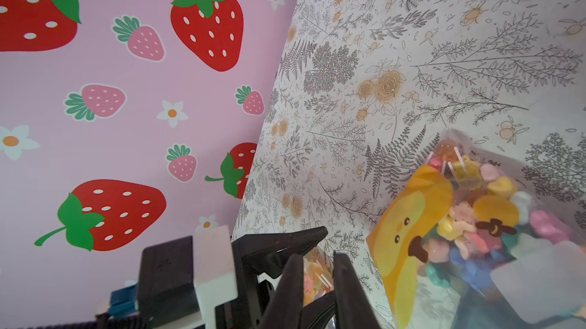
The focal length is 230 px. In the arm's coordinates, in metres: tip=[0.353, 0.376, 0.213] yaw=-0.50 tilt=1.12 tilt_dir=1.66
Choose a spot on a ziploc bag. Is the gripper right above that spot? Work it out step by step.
Ziploc bag: pixel (466, 233)
Spot straight below the gripper: (318, 269)
Error right in the image ≈ 0.013 m
Error up in the image ≈ 0.016 m
Image right, in the arm's axes = (cos(yaw), sin(yaw)) = (cos(-0.50), sin(-0.50)) = (0.878, -0.479)
Image up, in the arm's axes = (-sin(yaw), cos(yaw)) = (0.479, 0.878)
Move = error right × image right + error up × image up = 0.013 × (0.878, -0.479) + 0.016 × (0.479, 0.878) = (0.019, 0.008) m
Target = tip + move = (0.353, 0.376) + (0.019, 0.008) = (0.372, 0.384) m
Length of the move = √(0.019² + 0.008²) = 0.021 m
Lined up (within 0.02 m)? 0.021 ≥ 0.02, so no
